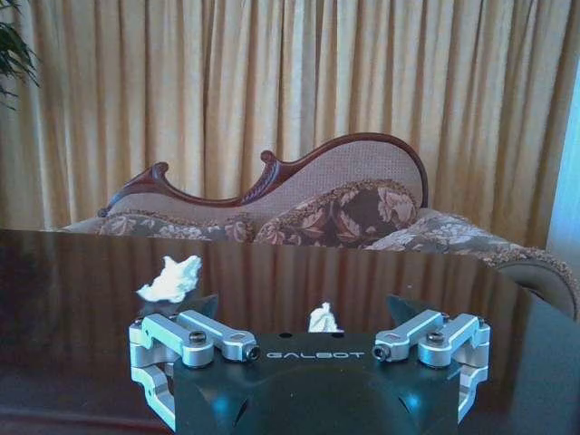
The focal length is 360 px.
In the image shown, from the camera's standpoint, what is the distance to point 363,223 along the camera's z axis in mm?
1519

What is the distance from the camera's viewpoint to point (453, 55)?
85.30 inches

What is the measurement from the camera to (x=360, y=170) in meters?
1.711

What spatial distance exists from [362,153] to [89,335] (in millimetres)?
1570

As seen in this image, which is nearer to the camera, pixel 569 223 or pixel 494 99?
pixel 569 223

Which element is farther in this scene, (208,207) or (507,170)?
(507,170)

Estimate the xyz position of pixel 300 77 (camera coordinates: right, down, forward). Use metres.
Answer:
(0.090, -0.875, 2.178)

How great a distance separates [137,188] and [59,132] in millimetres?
1018

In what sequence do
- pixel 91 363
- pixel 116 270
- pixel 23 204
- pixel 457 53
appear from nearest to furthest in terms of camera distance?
pixel 91 363 < pixel 116 270 < pixel 457 53 < pixel 23 204

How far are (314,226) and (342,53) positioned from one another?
125.8 cm

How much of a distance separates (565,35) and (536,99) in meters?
0.370

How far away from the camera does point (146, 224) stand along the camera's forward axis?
1620 millimetres

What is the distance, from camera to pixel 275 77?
2.209m

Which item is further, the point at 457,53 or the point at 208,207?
the point at 457,53

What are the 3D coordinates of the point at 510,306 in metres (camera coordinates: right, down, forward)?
(0.271, 0.105, 0.423)

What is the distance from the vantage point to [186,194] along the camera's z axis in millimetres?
1877

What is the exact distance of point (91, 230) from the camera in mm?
1615

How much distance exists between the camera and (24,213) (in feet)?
8.181

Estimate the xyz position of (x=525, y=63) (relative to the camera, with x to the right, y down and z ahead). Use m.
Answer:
(1.475, -0.960, 2.166)

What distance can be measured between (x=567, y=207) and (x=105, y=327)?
7.077ft

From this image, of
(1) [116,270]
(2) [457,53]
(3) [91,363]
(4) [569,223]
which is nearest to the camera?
(3) [91,363]

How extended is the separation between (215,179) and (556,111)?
7.244ft

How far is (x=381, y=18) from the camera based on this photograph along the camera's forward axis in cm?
215.7
